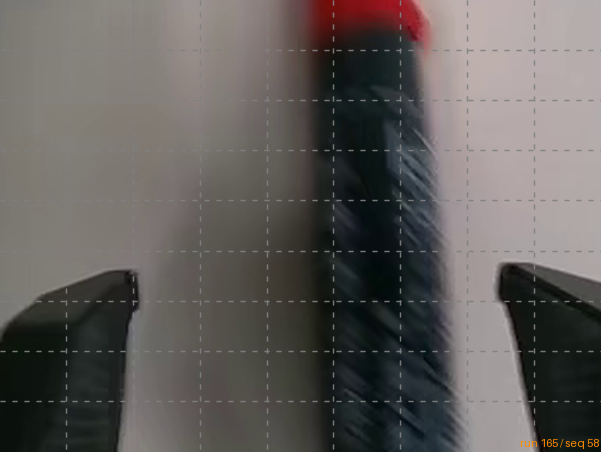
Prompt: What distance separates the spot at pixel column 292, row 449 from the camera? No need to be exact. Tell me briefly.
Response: Its depth is about 5 inches.

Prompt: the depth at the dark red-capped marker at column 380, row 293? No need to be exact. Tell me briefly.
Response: About 4 inches.

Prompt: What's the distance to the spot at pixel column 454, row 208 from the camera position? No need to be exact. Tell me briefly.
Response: Looks like 5 inches.

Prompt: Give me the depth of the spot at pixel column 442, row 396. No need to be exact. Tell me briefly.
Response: It's roughly 4 inches from the lens.

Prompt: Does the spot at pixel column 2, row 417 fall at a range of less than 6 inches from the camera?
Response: Yep.

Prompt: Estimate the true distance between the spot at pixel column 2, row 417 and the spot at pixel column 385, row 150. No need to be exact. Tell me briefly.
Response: They're about 3 inches apart.

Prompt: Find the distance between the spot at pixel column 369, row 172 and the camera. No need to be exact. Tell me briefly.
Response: Depth: 5 inches.

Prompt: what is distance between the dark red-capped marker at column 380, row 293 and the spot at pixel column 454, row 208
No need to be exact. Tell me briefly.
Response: Roughly 1 inch in a straight line.

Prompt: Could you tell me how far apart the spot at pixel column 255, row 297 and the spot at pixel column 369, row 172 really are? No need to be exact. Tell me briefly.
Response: ~1 inch

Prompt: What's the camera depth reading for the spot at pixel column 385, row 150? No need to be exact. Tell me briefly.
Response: Roughly 5 inches.

